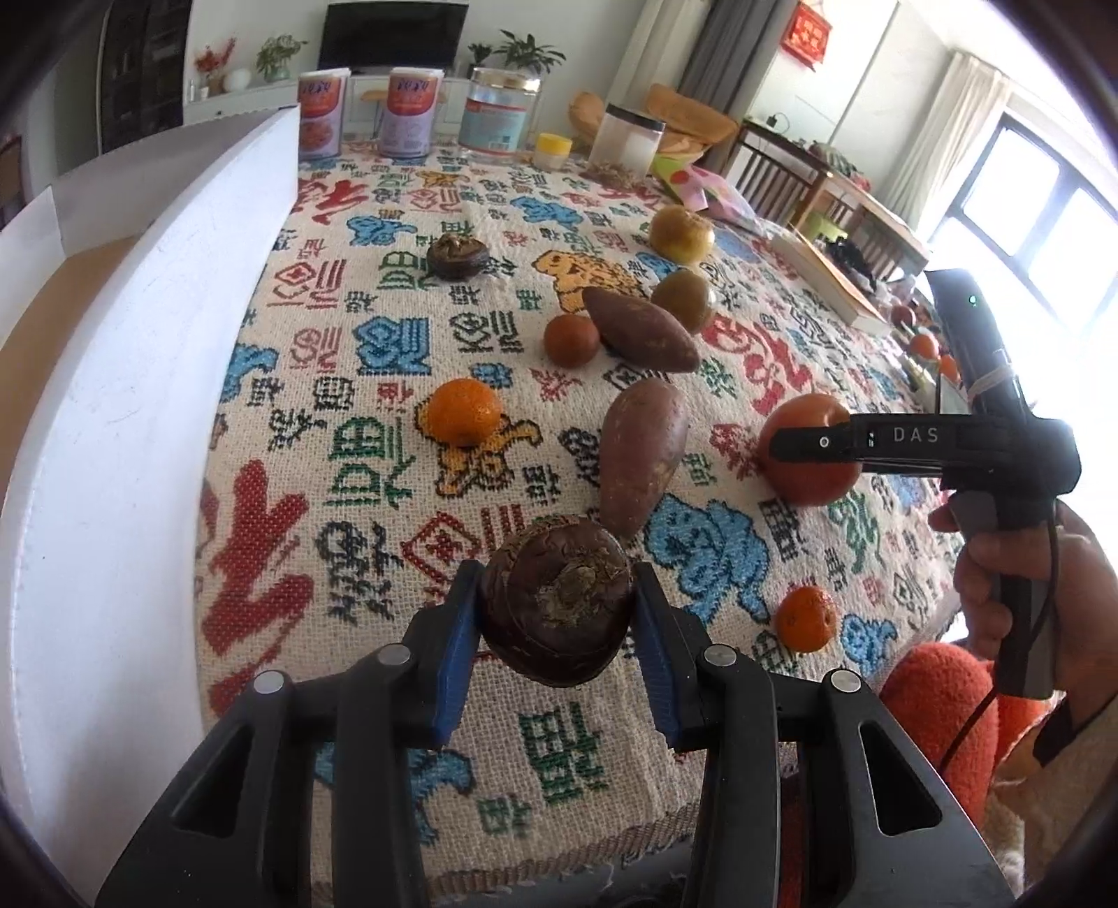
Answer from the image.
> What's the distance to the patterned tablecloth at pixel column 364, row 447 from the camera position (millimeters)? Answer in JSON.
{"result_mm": 183}
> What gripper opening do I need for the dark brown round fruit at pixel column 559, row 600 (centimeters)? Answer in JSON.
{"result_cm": 4.1}
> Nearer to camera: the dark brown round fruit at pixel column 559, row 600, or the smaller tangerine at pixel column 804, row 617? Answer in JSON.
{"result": "dark brown round fruit"}
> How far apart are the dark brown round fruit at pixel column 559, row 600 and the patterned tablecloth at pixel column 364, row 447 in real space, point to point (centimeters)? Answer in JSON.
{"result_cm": 12.5}
